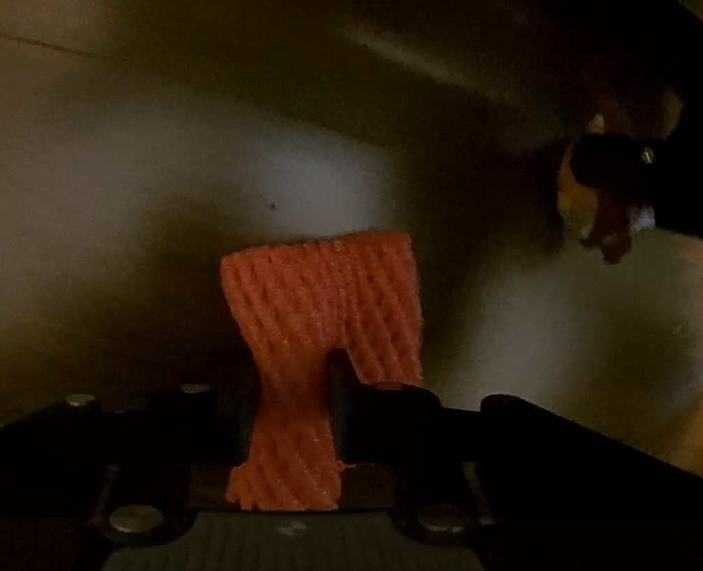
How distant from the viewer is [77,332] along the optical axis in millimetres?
157

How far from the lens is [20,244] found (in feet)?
0.495

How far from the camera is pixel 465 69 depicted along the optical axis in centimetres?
18.6

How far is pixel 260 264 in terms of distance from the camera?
14.7 centimetres

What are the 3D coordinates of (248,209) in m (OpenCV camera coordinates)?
(-0.034, -0.025, 0.170)

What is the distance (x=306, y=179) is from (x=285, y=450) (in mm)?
89

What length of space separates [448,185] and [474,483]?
0.134 meters

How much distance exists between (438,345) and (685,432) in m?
0.173

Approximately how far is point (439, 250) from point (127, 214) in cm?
11.0

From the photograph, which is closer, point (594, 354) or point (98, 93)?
point (98, 93)

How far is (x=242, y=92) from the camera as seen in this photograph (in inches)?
6.59

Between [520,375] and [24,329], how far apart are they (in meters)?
0.186

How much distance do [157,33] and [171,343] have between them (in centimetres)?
10.7

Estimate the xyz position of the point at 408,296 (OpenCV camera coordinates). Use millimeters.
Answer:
(17, 3, 159)

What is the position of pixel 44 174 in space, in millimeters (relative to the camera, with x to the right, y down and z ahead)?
(-103, -36, 152)

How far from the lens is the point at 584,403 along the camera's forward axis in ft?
0.701

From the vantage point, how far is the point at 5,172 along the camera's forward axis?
5.82 inches

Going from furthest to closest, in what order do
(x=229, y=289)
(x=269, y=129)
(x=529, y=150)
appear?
(x=529, y=150) → (x=269, y=129) → (x=229, y=289)

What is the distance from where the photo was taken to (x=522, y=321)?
201 millimetres

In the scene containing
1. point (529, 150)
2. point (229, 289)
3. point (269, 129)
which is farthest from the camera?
point (529, 150)

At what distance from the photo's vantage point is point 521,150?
7.65 inches

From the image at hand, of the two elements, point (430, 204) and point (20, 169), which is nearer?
point (20, 169)

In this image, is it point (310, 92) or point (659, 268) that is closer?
point (310, 92)
